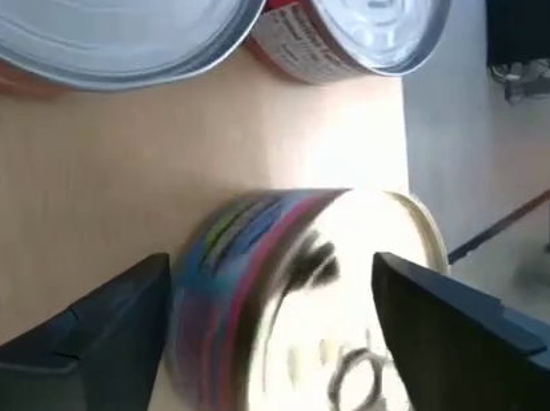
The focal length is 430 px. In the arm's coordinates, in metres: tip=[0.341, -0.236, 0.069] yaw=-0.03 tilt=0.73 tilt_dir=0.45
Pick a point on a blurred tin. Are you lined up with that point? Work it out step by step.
Blurred tin: pixel (301, 295)
Going straight down, the gripper lands at: (278, 270)
Offset right in the image: about -0.002 m
Offset up in the image: about -0.004 m
Image right, in the arm's axes = (cos(yaw), sin(yaw)) = (cos(-0.03), sin(-0.03)) = (1.000, -0.030)
Image up, in the arm's axes = (-sin(yaw), cos(yaw)) = (0.030, 1.000)
Move = offset right * image right + offset up * image up = -0.002 * (1.000, -0.030) + (-0.004) * (0.030, 1.000) = (-0.002, -0.004) m
New position = tip + move = (0.341, -0.236) + (-0.002, -0.004) = (0.339, -0.240) m
Length of the move = sqrt((-0.002)^2 + (-0.004)^2) = 0.004 m
Lined up (within 0.02 m)? 0.004 < 0.02, so yes
